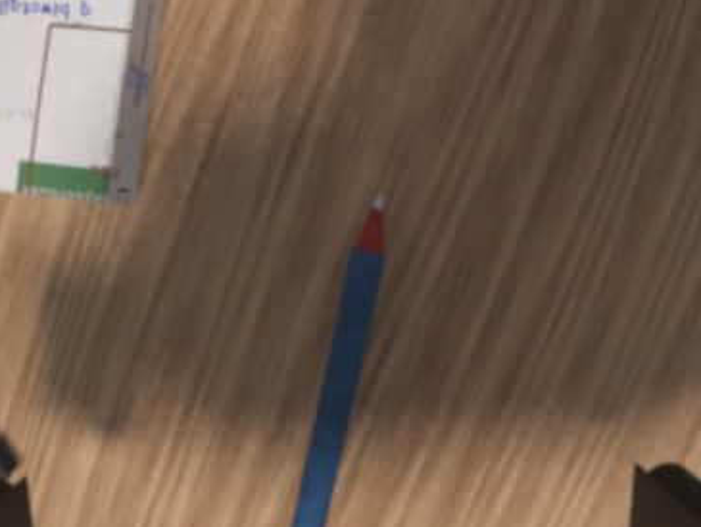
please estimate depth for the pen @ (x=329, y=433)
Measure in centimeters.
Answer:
roughly 17.2 centimeters
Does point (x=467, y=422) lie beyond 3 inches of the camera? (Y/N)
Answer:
Y
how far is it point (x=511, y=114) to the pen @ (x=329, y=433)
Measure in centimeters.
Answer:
roughly 8.1 centimeters
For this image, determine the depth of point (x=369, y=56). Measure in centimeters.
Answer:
roughly 17.3 centimeters
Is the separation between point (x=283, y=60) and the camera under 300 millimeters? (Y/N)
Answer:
Y
